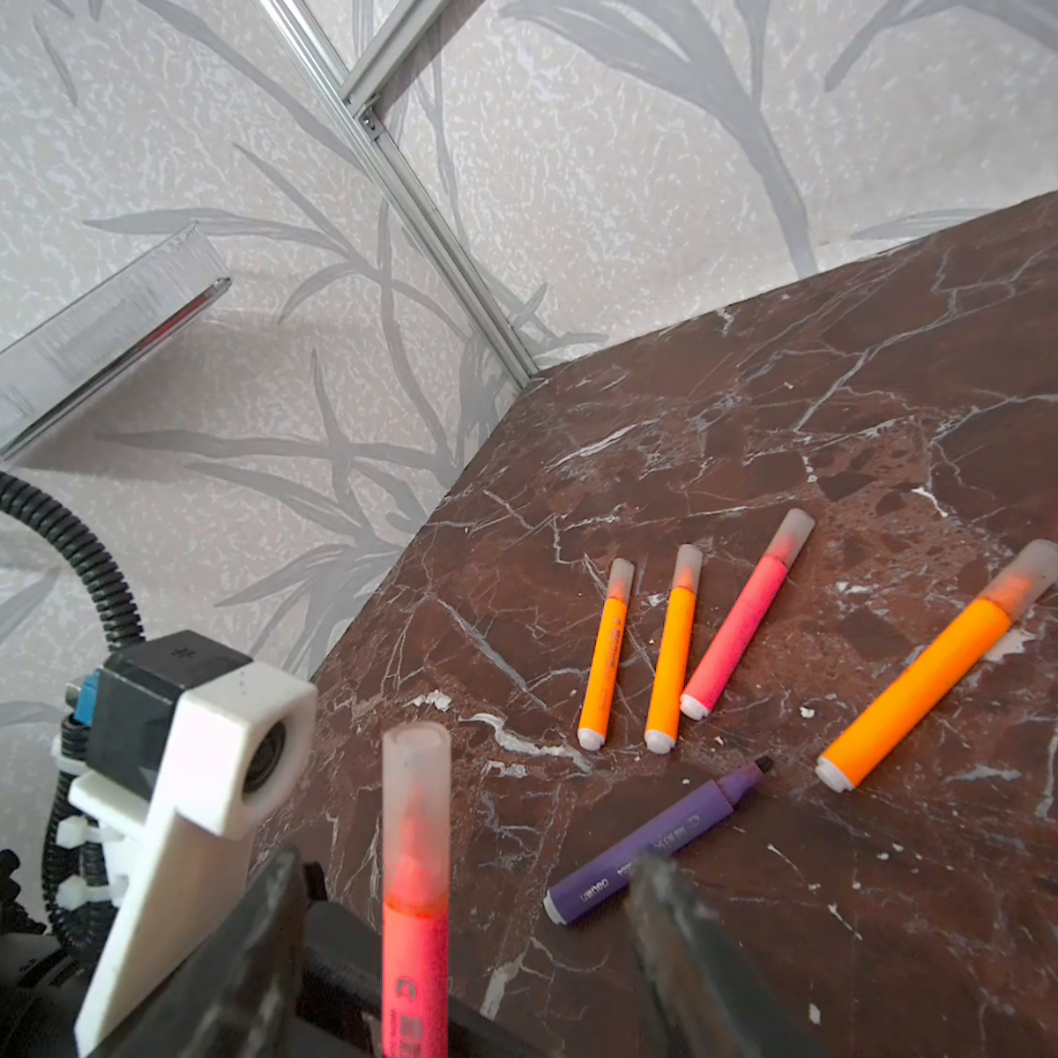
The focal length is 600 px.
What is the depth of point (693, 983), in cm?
6.8
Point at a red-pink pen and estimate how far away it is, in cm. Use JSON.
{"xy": [413, 962], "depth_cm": 13.1}
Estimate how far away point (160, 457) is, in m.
0.621
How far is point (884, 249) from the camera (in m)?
0.529
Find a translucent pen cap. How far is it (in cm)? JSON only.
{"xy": [416, 796], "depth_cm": 13.3}
